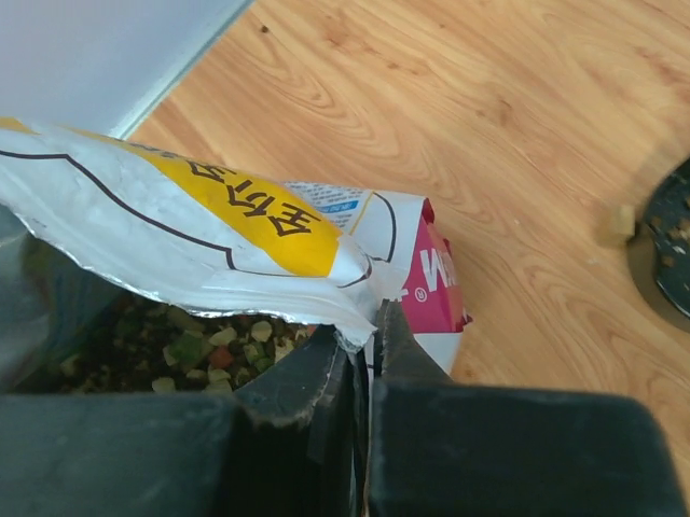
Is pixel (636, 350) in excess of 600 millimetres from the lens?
no
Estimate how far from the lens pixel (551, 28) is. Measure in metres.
roughly 0.391 metres
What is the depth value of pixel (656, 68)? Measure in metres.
roughly 0.357 metres
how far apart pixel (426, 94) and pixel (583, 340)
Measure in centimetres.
roughly 25.0 centimetres
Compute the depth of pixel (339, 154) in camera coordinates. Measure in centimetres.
roughly 42.8 centimetres
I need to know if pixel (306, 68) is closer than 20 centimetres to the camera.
no
